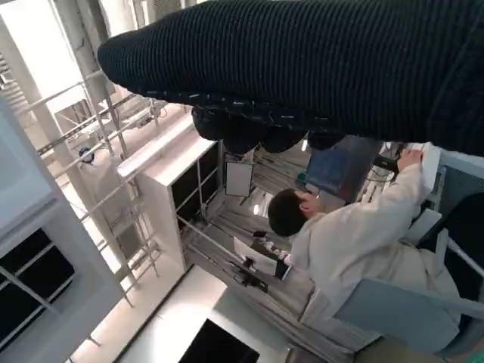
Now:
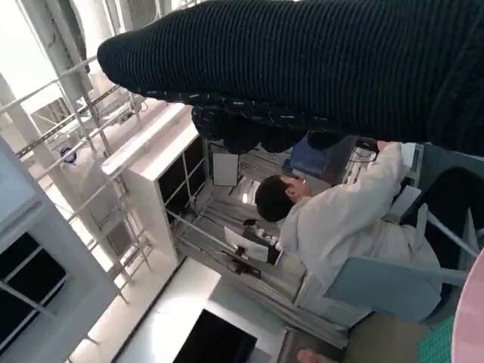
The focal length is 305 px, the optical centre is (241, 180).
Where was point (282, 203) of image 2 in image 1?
[295, 218]
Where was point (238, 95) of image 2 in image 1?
on the gripper
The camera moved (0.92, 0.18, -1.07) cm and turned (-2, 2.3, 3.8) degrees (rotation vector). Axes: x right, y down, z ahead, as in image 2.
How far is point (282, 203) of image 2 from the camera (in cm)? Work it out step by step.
Same point in image 1: (295, 218)
Lens distortion: small
With the camera's turn undone = (295, 218) rotated by (2, -2.3, -3.8) degrees = (284, 204)
Disparity in x = 284 - 282 = 2 px, too small to triangulate
Depth ≈ 131.2 cm
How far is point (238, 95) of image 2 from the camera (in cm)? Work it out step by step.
Same point in image 1: it moves with the camera, so can't triangulate
Depth ≈ 7.6 cm
